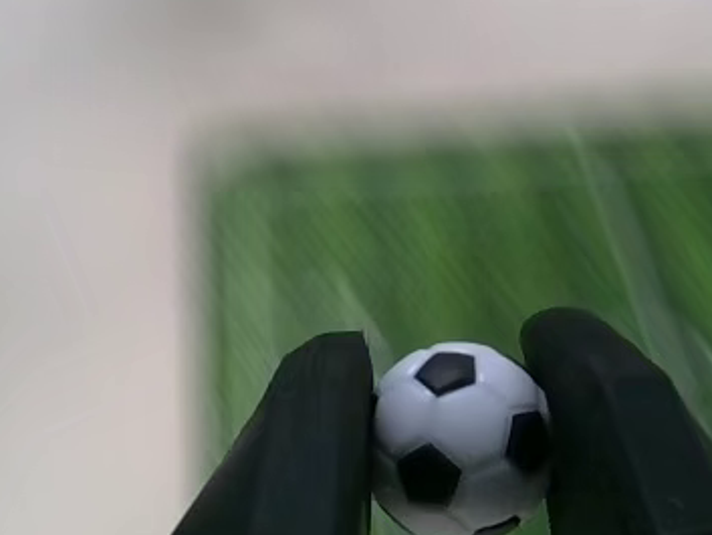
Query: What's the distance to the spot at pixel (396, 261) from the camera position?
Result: 212 mm
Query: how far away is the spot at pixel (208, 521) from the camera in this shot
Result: 65 mm
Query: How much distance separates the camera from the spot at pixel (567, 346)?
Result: 84 mm
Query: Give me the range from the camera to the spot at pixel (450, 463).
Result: 80 mm
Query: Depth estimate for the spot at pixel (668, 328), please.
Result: 201 mm
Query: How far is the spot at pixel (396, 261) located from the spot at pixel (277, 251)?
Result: 32 mm
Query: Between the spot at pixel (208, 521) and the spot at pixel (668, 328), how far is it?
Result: 165 mm
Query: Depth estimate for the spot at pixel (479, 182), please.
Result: 227 mm
